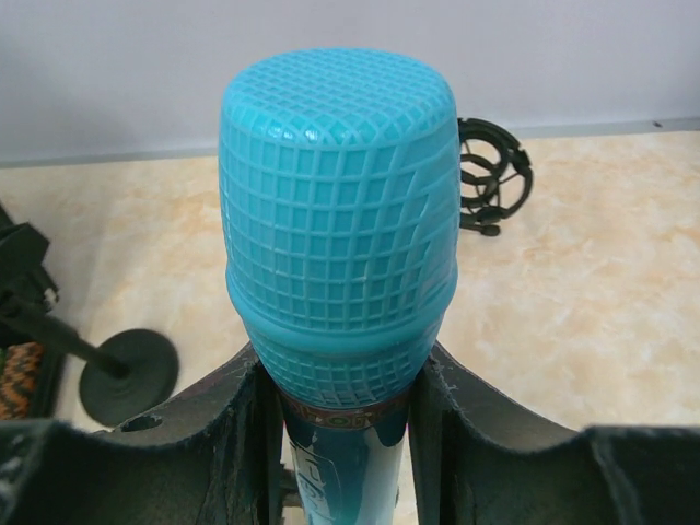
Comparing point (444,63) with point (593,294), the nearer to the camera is point (593,294).
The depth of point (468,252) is 54.2 centimetres.
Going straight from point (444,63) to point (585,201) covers 23.8 centimetres.
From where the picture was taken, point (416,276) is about 8.4 centimetres away.
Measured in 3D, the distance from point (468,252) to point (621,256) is 16.5 centimetres.
